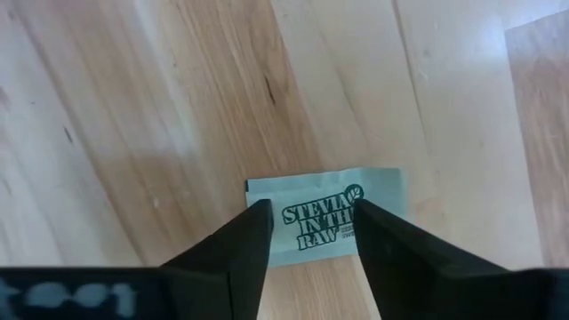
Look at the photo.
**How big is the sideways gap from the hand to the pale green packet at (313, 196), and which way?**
0.1 cm left.

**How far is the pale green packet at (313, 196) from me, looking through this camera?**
10.0 cm.

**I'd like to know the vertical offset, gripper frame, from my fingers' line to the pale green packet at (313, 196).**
1.0 cm up.

